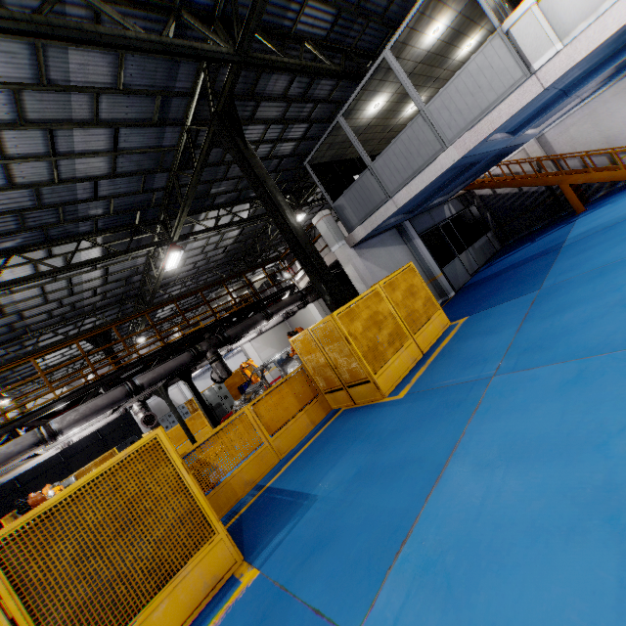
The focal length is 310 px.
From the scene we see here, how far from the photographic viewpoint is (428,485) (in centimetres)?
367

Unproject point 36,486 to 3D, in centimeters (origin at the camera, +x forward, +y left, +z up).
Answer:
(1727, 1524, -958)

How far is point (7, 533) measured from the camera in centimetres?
339

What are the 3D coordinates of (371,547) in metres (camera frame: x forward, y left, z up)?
(3.33, -0.62, -2.49)

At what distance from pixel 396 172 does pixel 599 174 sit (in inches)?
408

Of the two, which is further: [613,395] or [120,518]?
[120,518]

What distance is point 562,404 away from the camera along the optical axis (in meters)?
3.62

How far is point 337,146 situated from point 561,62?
21.6 ft

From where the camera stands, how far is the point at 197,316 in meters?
15.2

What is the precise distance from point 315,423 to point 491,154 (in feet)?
33.2

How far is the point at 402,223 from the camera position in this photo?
1341cm

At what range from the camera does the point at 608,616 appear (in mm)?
1819

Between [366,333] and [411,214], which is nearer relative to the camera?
[366,333]

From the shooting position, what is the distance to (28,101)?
6.34 m

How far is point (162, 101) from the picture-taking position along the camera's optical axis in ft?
26.5

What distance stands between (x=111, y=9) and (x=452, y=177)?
33.6 feet

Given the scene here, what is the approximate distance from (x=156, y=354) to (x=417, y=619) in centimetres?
951

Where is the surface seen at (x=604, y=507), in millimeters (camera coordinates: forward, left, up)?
(2363, -2204, -1466)

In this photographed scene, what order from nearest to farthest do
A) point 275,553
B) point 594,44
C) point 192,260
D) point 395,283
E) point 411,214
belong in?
point 275,553 < point 594,44 < point 395,283 < point 411,214 < point 192,260

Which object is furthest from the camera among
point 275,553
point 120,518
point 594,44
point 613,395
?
point 594,44

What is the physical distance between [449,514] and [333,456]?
3.00m

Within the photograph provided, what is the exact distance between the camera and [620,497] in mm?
2363

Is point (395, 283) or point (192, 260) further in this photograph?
point (192, 260)
